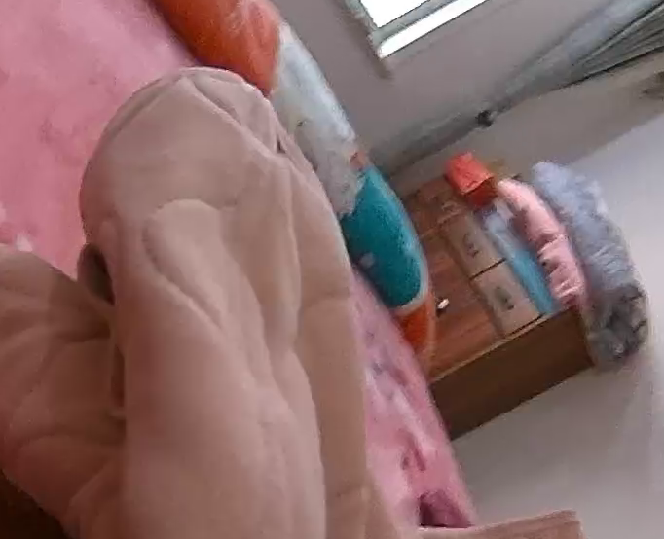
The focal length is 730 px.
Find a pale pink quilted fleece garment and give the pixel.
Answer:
(210, 392)

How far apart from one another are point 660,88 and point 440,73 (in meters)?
0.93

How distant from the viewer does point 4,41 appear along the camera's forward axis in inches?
15.14

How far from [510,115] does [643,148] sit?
536 millimetres

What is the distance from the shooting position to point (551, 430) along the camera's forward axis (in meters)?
2.04

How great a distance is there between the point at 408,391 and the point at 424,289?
0.38 metres

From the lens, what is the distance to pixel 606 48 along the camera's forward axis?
8.427 ft

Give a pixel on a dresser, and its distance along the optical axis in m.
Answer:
(492,314), 2.070 m

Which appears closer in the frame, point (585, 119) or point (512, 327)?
point (512, 327)

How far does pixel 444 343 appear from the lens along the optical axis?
6.876 feet

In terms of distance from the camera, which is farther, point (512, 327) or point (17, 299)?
point (512, 327)

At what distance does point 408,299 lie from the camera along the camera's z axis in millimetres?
1338

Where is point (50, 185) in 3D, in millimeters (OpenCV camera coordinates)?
(-137, -44, 341)

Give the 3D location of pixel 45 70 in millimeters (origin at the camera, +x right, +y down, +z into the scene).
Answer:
(-171, -128, 417)

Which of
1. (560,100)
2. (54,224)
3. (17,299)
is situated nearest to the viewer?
(17,299)

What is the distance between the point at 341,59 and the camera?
2557mm

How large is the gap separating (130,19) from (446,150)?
213.4 centimetres

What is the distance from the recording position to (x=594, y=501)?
1.82 m

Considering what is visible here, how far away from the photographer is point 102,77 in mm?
503
